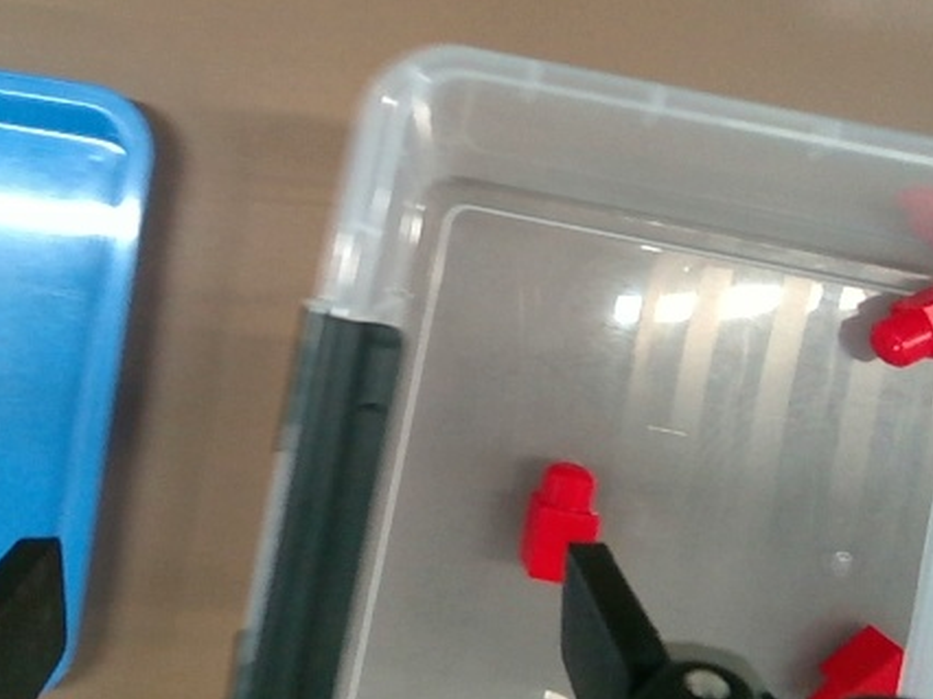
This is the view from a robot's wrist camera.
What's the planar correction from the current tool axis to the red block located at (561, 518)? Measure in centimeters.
right 10.7cm, then down 8.3cm

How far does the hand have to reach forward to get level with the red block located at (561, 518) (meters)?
about 0.251m

